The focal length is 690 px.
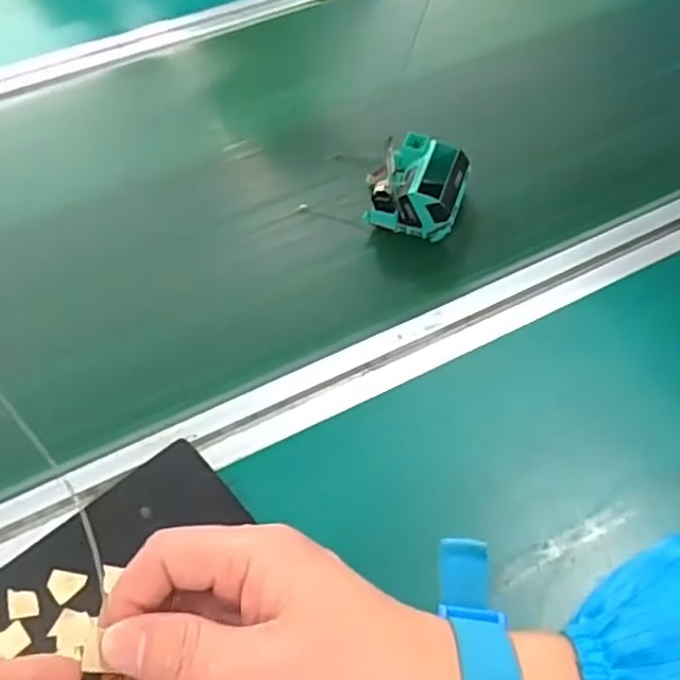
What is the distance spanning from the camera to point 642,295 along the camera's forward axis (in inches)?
17.78

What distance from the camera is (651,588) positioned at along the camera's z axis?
247 mm

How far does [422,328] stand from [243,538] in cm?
22.5

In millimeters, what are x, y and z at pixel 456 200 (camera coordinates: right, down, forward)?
(81, -98, 481)

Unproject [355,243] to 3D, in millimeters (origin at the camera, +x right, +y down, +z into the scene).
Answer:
(11, -70, 502)

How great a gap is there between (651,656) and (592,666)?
0.019m

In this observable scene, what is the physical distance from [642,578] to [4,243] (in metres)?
0.453

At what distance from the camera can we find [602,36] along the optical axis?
28.84 inches

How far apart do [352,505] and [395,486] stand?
0.099 ft

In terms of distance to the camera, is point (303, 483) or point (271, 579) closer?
point (271, 579)

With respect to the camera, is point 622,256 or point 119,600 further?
point 622,256

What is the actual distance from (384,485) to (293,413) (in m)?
0.069

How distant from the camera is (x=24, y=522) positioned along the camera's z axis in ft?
1.262

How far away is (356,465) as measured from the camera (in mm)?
409

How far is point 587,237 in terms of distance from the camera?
0.501 m

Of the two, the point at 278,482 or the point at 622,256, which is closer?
the point at 278,482

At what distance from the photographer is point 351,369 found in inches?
16.96

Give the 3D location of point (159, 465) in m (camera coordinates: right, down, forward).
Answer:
(-0.099, 0.069, 0.376)

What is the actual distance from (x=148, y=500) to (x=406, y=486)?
151 millimetres

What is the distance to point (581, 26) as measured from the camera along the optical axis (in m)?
0.737

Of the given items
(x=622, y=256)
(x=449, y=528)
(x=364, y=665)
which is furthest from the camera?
(x=622, y=256)

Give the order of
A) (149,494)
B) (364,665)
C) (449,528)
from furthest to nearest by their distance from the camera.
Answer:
(449,528), (149,494), (364,665)

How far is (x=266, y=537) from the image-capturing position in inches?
9.67
